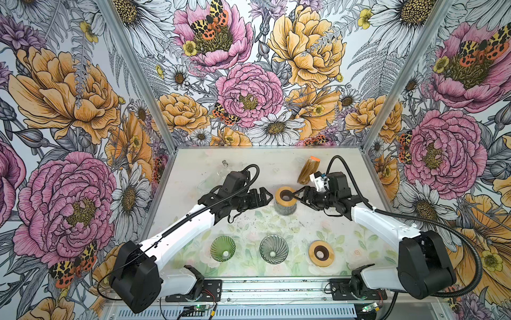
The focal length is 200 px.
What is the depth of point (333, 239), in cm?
88.4
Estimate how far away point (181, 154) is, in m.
1.221
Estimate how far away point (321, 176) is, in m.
0.824
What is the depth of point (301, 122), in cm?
115.4
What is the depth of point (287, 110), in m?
1.095
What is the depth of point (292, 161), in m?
1.194
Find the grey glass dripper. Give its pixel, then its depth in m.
(274, 249), 0.830 m
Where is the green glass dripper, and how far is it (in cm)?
(223, 248), 81.8 cm
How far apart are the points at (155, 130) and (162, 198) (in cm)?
37.7
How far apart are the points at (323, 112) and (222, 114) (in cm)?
55.2
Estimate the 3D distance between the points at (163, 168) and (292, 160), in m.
0.764
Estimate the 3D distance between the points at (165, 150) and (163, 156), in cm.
4.4
